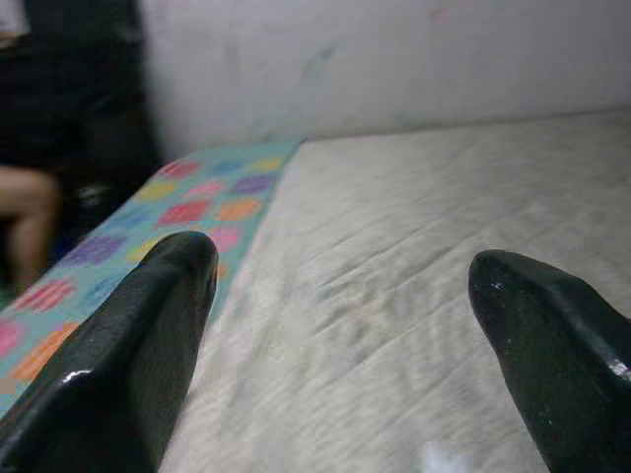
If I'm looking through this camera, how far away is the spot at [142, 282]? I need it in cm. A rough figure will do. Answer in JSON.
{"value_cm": 7}
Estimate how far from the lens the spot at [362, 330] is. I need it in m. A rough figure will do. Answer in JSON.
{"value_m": 0.59}
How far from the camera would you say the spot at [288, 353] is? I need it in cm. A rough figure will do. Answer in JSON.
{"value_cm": 57}
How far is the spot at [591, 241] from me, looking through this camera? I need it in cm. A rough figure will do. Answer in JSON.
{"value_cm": 72}
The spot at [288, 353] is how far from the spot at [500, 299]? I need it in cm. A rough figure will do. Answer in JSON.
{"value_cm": 52}
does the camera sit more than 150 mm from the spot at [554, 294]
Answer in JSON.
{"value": false}
